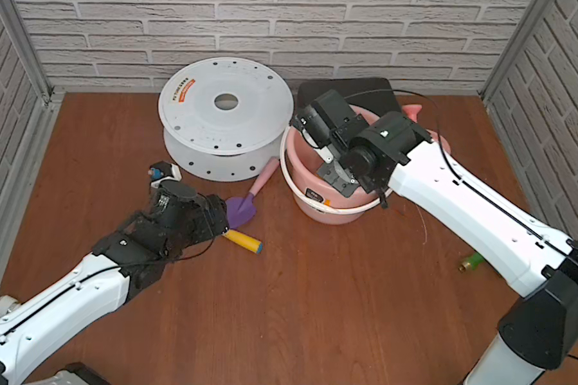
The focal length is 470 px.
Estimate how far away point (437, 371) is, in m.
0.81
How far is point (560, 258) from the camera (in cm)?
45.0
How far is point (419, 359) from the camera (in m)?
0.82
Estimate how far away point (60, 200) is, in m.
1.02
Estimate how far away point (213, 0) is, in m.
1.06
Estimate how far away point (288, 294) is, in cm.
89.5
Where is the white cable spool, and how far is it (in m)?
(222, 120), 1.046 m
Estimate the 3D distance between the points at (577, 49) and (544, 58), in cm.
10.6
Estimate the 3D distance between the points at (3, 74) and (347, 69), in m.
0.84
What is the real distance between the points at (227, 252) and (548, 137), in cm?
74.9
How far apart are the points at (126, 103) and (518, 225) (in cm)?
96.7
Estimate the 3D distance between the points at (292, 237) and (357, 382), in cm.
28.6
